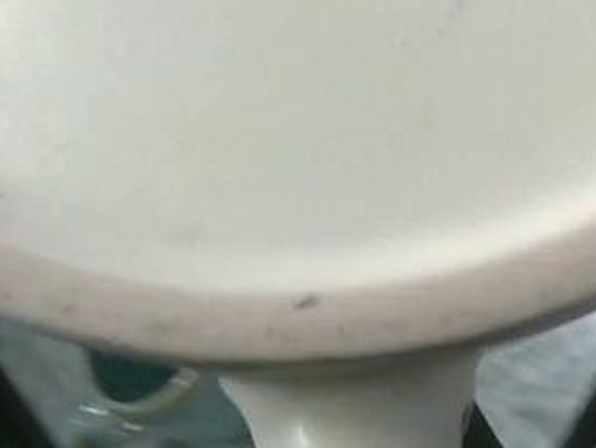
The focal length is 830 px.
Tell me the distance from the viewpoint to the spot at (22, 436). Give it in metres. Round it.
about 0.58 metres

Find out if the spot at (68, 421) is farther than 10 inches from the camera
yes

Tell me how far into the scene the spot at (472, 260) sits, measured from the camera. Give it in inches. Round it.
about 2 inches

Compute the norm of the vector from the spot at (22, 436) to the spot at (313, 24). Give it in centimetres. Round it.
about 57 centimetres

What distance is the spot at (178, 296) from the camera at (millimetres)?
about 60 millimetres

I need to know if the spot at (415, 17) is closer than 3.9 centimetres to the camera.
no

